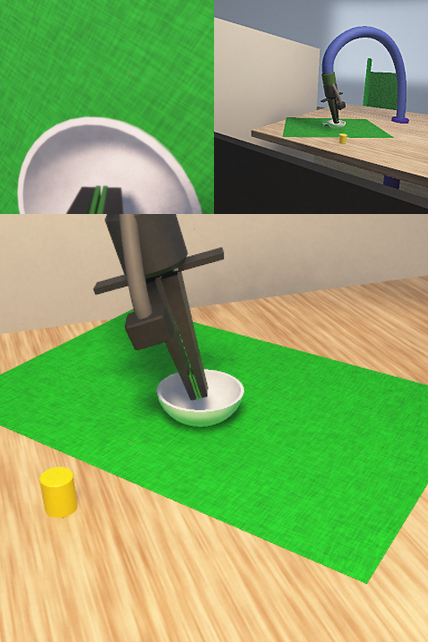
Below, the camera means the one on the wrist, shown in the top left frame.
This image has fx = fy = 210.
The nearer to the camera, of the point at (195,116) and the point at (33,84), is the point at (195,116).
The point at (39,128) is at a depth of thirteen centimetres.
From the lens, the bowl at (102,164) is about eleven centimetres away.
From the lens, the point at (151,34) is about ten centimetres away.
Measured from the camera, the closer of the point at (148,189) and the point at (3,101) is the point at (148,189).
